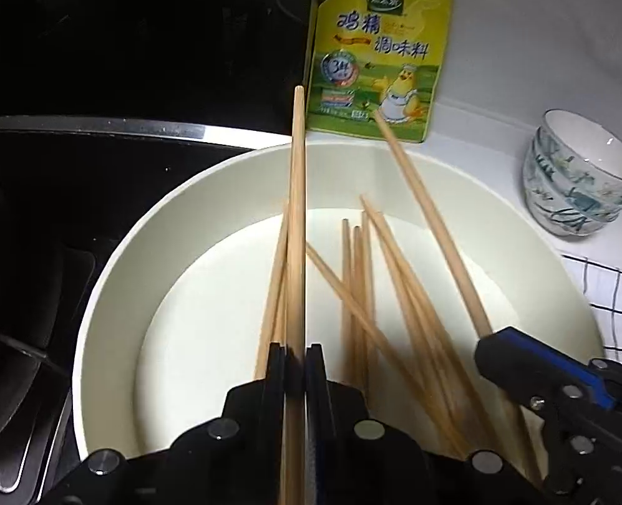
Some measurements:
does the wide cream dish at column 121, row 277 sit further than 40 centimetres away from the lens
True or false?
false
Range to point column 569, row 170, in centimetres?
Maybe 27.0 centimetres.
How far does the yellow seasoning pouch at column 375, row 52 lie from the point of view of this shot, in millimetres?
The depth is 325 millimetres.
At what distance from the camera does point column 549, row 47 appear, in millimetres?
The camera is 296 millimetres from point column 549, row 47.
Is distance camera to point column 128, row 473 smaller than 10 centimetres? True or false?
true
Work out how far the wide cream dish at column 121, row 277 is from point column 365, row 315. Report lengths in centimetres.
Best guess: 14.4 centimetres.
